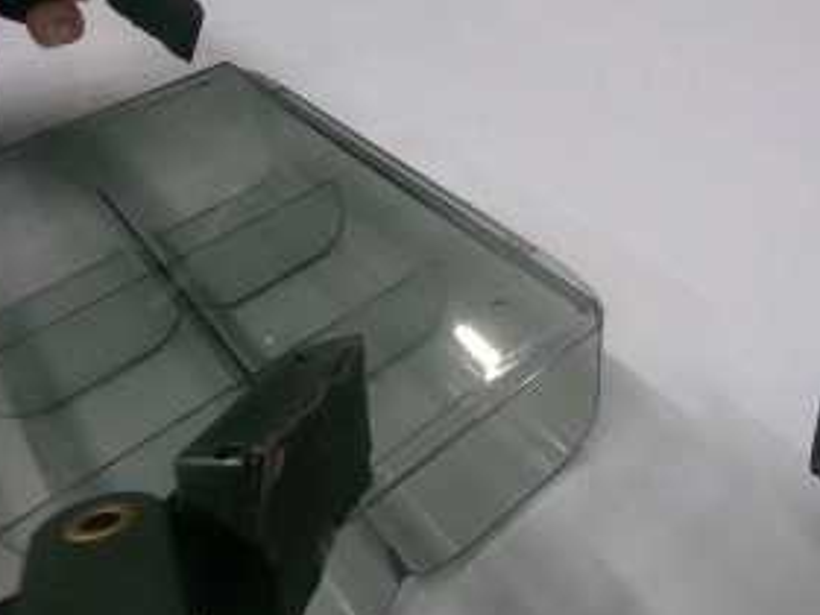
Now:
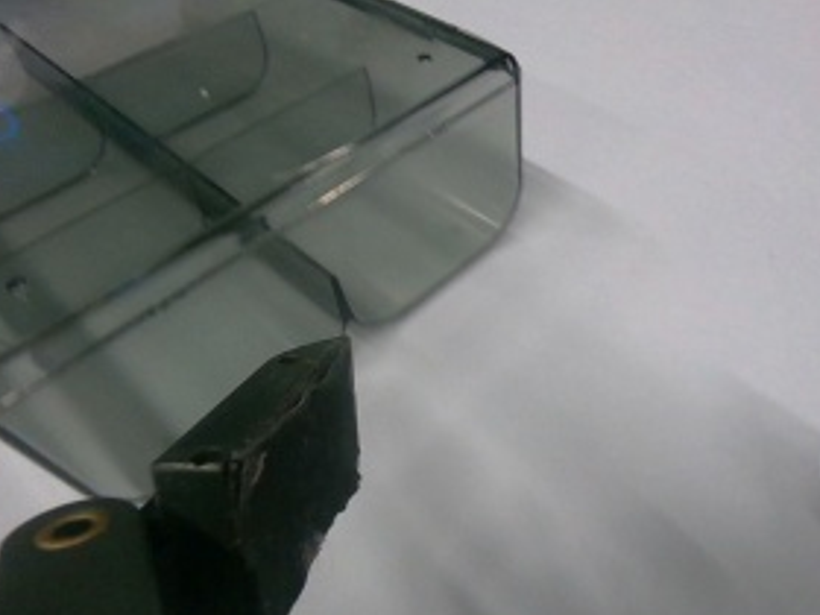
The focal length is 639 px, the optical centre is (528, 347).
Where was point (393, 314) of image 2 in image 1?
[456, 555]
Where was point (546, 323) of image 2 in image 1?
[617, 573]
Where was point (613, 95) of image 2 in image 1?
[696, 272]
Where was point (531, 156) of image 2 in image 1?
[607, 348]
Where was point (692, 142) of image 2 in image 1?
[782, 337]
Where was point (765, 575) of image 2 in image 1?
out of view
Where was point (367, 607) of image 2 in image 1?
out of view
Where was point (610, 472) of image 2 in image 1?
out of view
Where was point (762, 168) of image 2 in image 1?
out of view
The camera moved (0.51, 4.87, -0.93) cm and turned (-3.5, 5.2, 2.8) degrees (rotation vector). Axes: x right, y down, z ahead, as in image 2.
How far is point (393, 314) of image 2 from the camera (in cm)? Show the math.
Same point in image 1: (456, 555)
Lens distortion: small
With the camera's turn undone = (456, 555) rotated by (3.5, -5.2, -2.8) degrees = (408, 520)
Parallax in y = 520 - 314 = 206 px
Pixels from centre = 520 - 347 = 173 px
Depth = (focal length · move down - pixels from centre · move ahead) / parallax = (639 · 4.87 - 173 · (-0.93)) / 206 = (3111.93 - (-160.89)) / 206 = 3272.82 / 206 = 15.9 cm
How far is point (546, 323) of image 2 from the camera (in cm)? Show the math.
Same point in image 1: (617, 573)
Lens distortion: small
With the camera's turn undone = (617, 573) rotated by (3.5, -5.2, -2.8) degrees = (567, 525)
Parallax in y = 525 - 323 = 202 px
Pixels from centre = 525 - 347 = 178 px
Depth = (focal length · move down - pixels from centre · move ahead) / parallax = (639 · 4.87 - 178 · (-0.93)) / 202 = (3111.93 - (-165.54)) / 202 = 3277.47 / 202 = 16.2 cm
